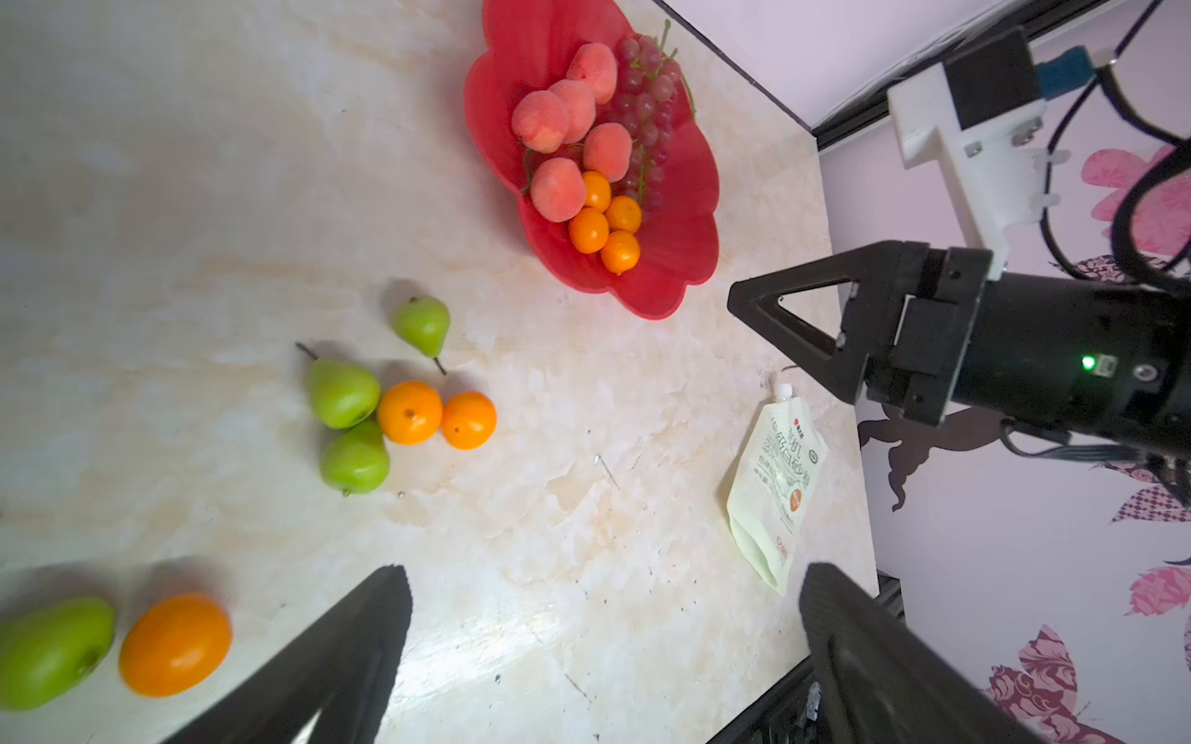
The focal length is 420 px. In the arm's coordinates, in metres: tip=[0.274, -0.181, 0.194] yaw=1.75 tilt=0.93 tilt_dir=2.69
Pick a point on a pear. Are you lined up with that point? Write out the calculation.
Pear: at (353, 463)
Spot straight below the gripper: (394, 517)
Error right in the image ~ -0.029 m
Error up in the image ~ 0.028 m
Image right, in the arm's axes = (cos(yaw), sin(yaw)) = (cos(1.75), sin(1.75)) = (-0.178, 0.984)
Image up, in the arm's axes = (-sin(yaw), cos(yaw)) = (-0.984, -0.178)
Move = error right * image right + error up * image up = -0.029 * (-0.178, 0.984) + 0.028 * (-0.984, -0.178) = (-0.022, -0.034) m
Target = tip + move = (0.274, -0.181) + (-0.022, -0.034) = (0.252, -0.215) m
Distance to move = sqrt((-0.022)**2 + (-0.034)**2) = 0.040 m
Lined up (within 0.02 m)? 0.040 >= 0.02, so no
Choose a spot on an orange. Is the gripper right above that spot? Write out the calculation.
Orange: at (175, 646)
Spot straight below the gripper: (394, 517)
Error right in the image ~ -0.080 m
Error up in the image ~ -0.035 m
Image right, in the arm's axes = (cos(yaw), sin(yaw)) = (cos(1.75), sin(1.75)) = (-0.178, 0.984)
Image up, in the arm's axes = (-sin(yaw), cos(yaw)) = (-0.984, -0.178)
Move = error right * image right + error up * image up = -0.080 * (-0.178, 0.984) + (-0.035) * (-0.984, -0.178) = (0.049, -0.072) m
Target = tip + move = (0.274, -0.181) + (0.049, -0.072) = (0.323, -0.253) m
Distance to move = sqrt(0.049**2 + (-0.072)**2) = 0.087 m
Lined up (within 0.02 m)? 0.087 >= 0.02, so no
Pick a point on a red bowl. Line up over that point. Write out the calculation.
Red bowl: at (535, 32)
Spot straight below the gripper: (394, 517)
Error right in the image ~ 0.052 m
Error up in the image ~ 0.316 m
Image right, in the arm's axes = (cos(yaw), sin(yaw)) = (cos(1.75), sin(1.75)) = (-0.178, 0.984)
Image up, in the arm's axes = (-sin(yaw), cos(yaw)) = (-0.984, -0.178)
Move = error right * image right + error up * image up = 0.052 * (-0.178, 0.984) + 0.316 * (-0.984, -0.178) = (-0.320, -0.005) m
Target = tip + move = (0.274, -0.181) + (-0.320, -0.005) = (-0.046, -0.186) m
Distance to move = sqrt((-0.320)**2 + (-0.005)**2) = 0.320 m
Lined up to begin with (within 0.02 m)? 0.320 >= 0.02, so no
